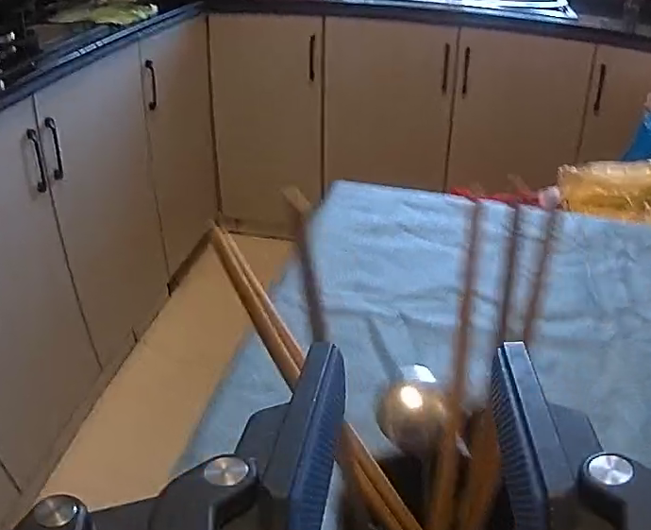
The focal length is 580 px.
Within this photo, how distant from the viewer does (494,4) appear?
1.443 m

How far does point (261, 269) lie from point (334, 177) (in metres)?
0.358

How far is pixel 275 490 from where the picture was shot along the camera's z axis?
0.080 m

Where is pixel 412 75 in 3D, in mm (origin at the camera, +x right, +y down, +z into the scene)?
(229, -511, 1495)

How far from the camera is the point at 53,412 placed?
1.147m

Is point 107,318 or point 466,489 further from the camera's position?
point 107,318

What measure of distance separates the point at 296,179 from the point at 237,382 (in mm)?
1401

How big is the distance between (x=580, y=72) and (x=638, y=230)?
947 millimetres

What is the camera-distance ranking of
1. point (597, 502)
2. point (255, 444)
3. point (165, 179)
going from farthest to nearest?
point (165, 179) > point (255, 444) > point (597, 502)

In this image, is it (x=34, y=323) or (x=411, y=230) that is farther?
(x=34, y=323)

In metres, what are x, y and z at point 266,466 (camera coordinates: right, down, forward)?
(-0.010, 0.031, 0.086)

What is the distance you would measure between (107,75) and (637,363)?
1150 mm

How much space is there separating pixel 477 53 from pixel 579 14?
353mm

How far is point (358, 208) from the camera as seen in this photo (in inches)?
25.21

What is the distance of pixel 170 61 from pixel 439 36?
0.711 meters

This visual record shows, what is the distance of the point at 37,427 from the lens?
1092 millimetres

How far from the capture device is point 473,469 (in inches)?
9.09

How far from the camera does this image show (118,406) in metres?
1.319

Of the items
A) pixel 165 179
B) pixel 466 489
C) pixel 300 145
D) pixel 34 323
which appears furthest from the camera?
pixel 300 145

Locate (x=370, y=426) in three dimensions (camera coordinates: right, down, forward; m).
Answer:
(0.029, 0.113, 0.393)

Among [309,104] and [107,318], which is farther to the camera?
[309,104]

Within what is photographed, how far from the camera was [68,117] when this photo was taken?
1064 millimetres

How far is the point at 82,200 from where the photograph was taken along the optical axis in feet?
3.836
